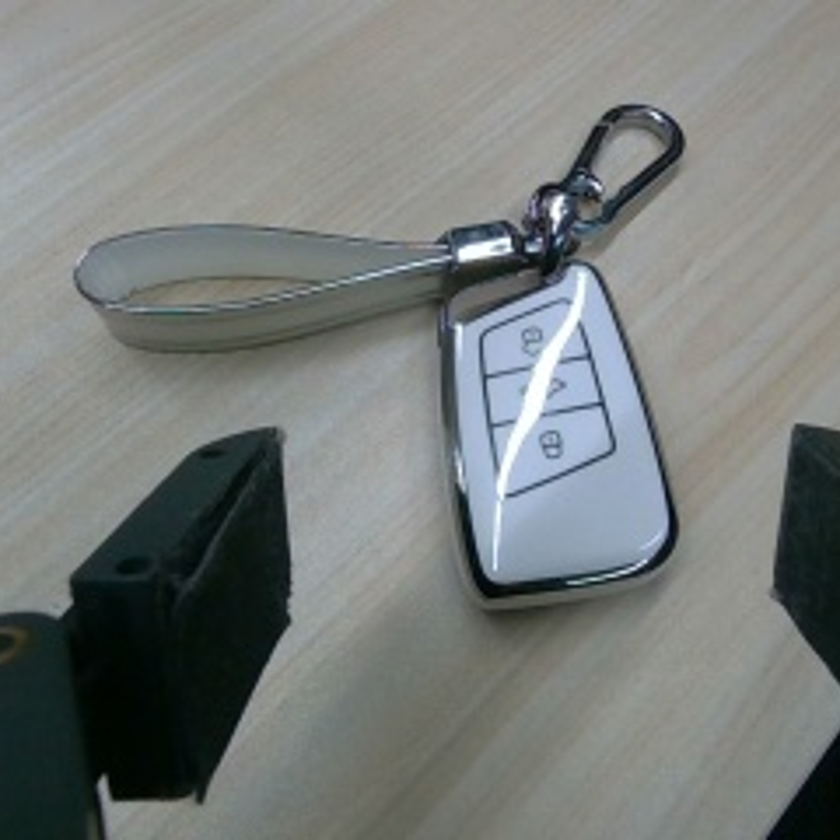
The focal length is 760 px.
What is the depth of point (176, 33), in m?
0.194
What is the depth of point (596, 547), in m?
0.132
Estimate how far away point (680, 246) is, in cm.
17.5
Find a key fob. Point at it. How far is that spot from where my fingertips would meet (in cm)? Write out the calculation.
Where the fingertips would meet: at (540, 470), depth ≈ 11.4 cm
Key fob: at (565, 516), depth ≈ 13.3 cm
Forward = object depth - fingertip depth = 13.3 - 11.4 = 1.9 cm
Right of the fingertips ≈ 0.6 cm
Down from the fingertips ≈ 0.9 cm
Straight-line distance = sqrt(forward^2 + right^2 + down^2) = sqrt(1.9^2 + 0.6^2 + 0.9^2) = 2.2 cm
